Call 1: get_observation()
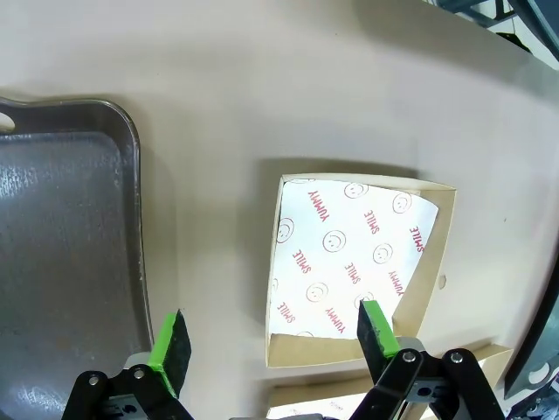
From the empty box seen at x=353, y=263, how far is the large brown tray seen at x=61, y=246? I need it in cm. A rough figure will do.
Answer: approx. 22 cm
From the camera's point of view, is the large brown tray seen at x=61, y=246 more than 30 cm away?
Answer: no
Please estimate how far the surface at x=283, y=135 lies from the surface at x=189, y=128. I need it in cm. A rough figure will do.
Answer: approx. 6 cm
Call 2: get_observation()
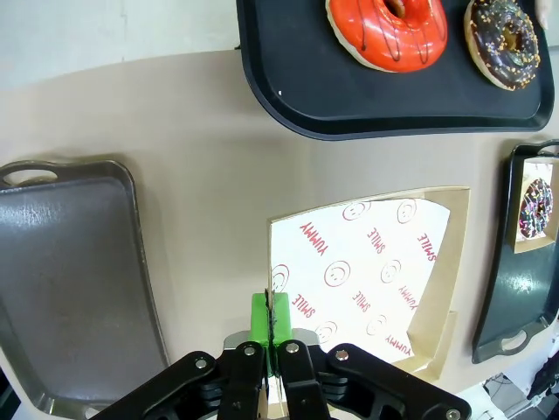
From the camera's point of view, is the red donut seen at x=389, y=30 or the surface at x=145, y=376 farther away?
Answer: the surface at x=145, y=376
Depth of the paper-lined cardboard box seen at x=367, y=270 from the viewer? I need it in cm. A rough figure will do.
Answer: approx. 17 cm
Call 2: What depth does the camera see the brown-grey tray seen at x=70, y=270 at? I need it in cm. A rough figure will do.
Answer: approx. 32 cm
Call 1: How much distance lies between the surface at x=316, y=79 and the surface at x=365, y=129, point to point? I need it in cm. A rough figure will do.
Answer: approx. 5 cm
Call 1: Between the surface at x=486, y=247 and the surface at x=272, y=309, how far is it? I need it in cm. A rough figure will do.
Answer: approx. 22 cm
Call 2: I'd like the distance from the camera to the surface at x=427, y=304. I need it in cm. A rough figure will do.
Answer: approx. 19 cm
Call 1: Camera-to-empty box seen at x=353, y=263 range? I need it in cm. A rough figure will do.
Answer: approx. 24 cm
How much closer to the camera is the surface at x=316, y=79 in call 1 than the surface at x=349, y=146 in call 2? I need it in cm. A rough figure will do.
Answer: 15 cm
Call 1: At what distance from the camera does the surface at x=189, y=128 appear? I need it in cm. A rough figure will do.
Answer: approx. 19 cm
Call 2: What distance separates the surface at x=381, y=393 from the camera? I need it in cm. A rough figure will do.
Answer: approx. 8 cm
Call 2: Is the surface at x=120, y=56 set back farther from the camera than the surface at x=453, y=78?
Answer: yes
